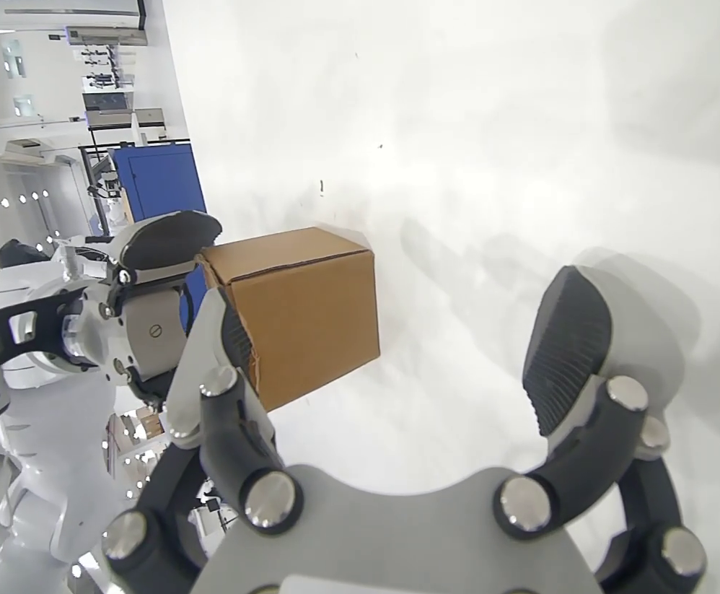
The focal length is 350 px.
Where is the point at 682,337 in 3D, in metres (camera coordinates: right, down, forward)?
(0.092, 0.012, 0.089)

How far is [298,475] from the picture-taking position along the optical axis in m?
0.066

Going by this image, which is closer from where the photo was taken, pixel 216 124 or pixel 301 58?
pixel 301 58

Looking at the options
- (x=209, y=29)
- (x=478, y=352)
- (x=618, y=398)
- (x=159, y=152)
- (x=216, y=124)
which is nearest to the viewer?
(x=618, y=398)

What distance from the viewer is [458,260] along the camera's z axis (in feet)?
0.501

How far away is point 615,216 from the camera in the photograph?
0.310 feet

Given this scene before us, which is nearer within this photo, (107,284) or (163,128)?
(107,284)

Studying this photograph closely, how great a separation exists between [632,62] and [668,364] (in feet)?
0.257

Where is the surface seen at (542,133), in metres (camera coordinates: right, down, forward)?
(0.061, -0.053, 0.105)

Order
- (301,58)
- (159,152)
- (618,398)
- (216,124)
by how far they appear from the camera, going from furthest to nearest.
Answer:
(159,152), (216,124), (301,58), (618,398)

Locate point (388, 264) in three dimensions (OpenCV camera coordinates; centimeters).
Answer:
(1.9, -1.8, 19.9)

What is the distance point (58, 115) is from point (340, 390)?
6795 millimetres

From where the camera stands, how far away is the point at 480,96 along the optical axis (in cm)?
11.9

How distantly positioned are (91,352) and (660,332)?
307 millimetres

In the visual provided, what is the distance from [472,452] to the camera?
0.187 metres

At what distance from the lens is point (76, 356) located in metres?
0.263

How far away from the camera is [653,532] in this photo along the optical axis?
0.061m

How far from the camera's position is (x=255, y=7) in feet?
0.826

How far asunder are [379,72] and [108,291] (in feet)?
0.700

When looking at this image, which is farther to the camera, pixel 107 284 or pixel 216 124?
pixel 216 124

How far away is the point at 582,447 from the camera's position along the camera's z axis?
6.4 cm

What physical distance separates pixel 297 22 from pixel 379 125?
0.108 m

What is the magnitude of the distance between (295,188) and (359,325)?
0.427 feet
